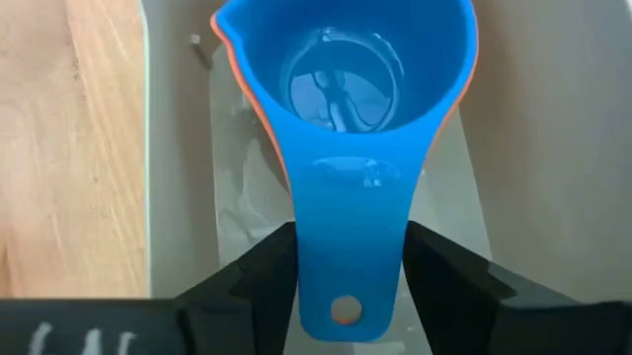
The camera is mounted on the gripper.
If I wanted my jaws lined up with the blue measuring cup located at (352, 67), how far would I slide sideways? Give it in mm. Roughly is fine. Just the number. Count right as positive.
2

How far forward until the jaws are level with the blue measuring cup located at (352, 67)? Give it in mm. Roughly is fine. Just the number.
30

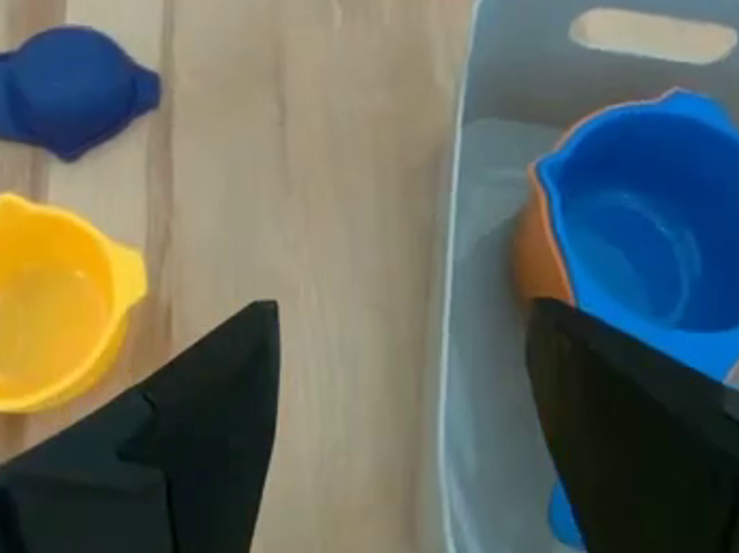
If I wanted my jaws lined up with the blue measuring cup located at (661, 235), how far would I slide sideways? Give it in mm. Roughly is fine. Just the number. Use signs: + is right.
106

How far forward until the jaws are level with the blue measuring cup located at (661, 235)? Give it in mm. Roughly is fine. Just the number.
133

